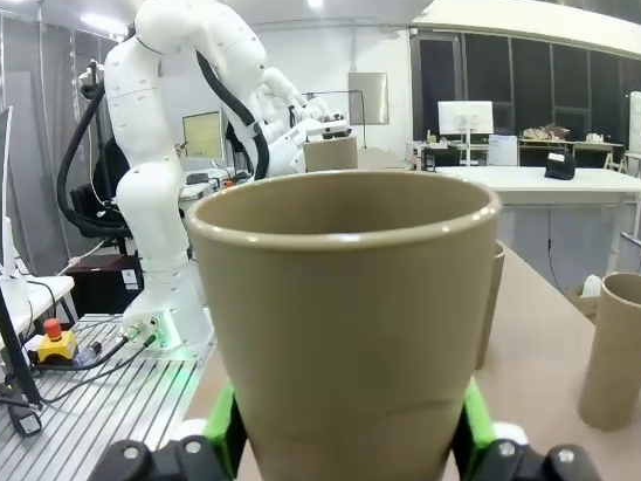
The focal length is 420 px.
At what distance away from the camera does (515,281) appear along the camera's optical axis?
758 mm

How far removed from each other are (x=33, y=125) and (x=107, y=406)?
3770 mm

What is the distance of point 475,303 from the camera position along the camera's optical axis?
0.079 meters

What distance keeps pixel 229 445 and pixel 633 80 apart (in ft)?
25.264

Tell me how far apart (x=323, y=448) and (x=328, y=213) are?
71 mm

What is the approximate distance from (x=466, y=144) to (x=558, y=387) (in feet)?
16.881

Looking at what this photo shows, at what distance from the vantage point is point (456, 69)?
18.303 feet

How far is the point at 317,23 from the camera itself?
5394 millimetres

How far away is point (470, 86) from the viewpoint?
5.649 m

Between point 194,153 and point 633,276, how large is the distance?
10.734ft

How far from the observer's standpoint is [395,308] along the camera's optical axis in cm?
6.9

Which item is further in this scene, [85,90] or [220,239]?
[85,90]

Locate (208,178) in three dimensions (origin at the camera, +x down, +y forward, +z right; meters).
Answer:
(-0.448, 2.922, -0.801)

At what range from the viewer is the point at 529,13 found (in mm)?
5173

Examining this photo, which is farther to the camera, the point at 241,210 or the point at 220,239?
the point at 241,210

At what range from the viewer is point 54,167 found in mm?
3632

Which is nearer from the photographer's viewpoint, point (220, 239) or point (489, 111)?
point (220, 239)

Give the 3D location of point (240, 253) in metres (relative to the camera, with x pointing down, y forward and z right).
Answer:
(0.002, 0.070, -0.014)

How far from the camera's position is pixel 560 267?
2658 millimetres

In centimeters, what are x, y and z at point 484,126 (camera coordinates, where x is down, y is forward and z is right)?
(-146.3, 496.6, 209.8)

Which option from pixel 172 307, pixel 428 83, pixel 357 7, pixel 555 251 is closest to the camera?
pixel 172 307

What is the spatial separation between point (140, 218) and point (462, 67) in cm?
595.8

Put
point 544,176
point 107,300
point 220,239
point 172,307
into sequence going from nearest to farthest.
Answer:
1. point 220,239
2. point 172,307
3. point 544,176
4. point 107,300
